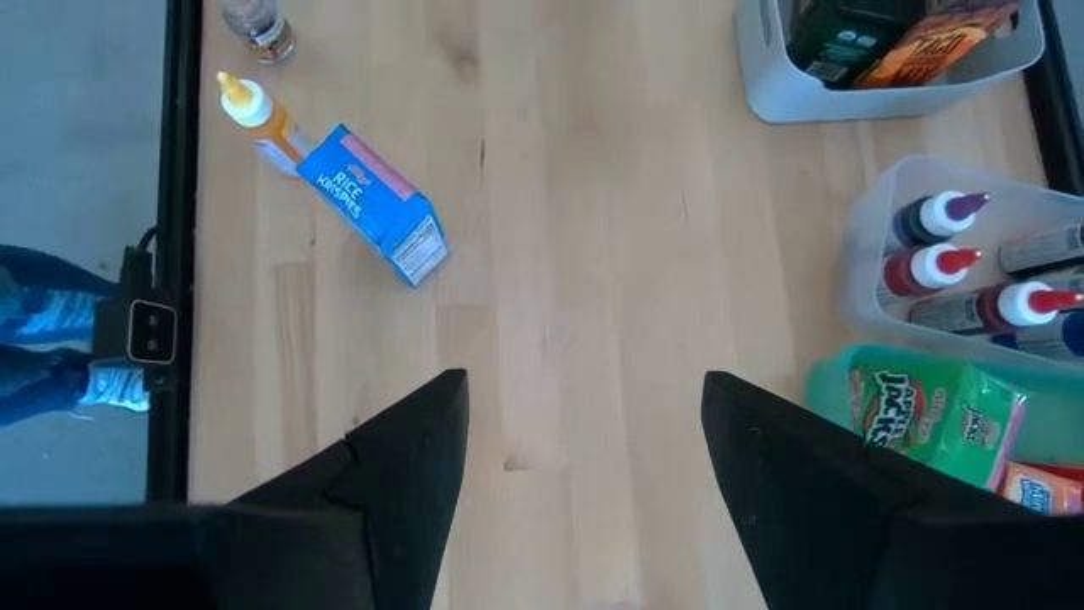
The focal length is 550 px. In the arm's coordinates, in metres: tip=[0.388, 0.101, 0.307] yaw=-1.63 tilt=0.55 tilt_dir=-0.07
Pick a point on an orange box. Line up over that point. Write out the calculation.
Orange box: pixel (1044, 492)
Going straight down, the gripper lands at: (550, 403)
Error right in the image ≈ 0.268 m
Error up in the image ≈ -0.047 m
Image right, in the arm's axes = (cos(yaw), sin(yaw)) = (cos(-1.63), sin(-1.63)) = (-0.059, -0.998)
Image up, in the arm's axes = (-sin(yaw), cos(yaw)) = (0.998, -0.059)
Move = error right × image right + error up × image up = 0.268 × (-0.059, -0.998) + (-0.047) × (0.998, -0.059) = (-0.063, -0.265) m
Goal = tip + move = (0.388, 0.101) + (-0.063, -0.265) = (0.325, -0.164) m
Distance to move = √((-0.063)² + (-0.265)²) = 0.272 m
Lined up before moving (within 0.02 m)? 0.272 ≥ 0.02, so no
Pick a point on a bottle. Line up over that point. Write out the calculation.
Bottle: pixel (927, 268)
Going straight down, the gripper lands at: (550, 403)
Error right in the image ≈ 0.241 m
Error up in the image ≈ 0.086 m
Image right, in the arm's axes = (cos(yaw), sin(yaw)) = (cos(-1.63), sin(-1.63)) = (-0.059, -0.998)
Image up, in the arm's axes = (-sin(yaw), cos(yaw)) = (0.998, -0.059)
Move = error right × image right + error up × image up = 0.241 × (-0.059, -0.998) + 0.086 × (0.998, -0.059) = (0.072, -0.246) m
Goal = tip + move = (0.388, 0.101) + (0.072, -0.246) = (0.460, -0.145) m
Distance to move = √(0.072² + (-0.246)²) = 0.256 m
Lined up before moving (within 0.02 m)? 0.256 ≥ 0.02, so no
